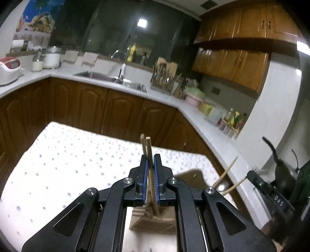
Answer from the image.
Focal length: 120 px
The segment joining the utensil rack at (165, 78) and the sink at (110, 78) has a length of 667 mm.
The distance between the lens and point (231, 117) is 988 mm.
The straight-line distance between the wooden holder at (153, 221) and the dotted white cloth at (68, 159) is 295 mm.
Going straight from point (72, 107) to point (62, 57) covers 903 mm.
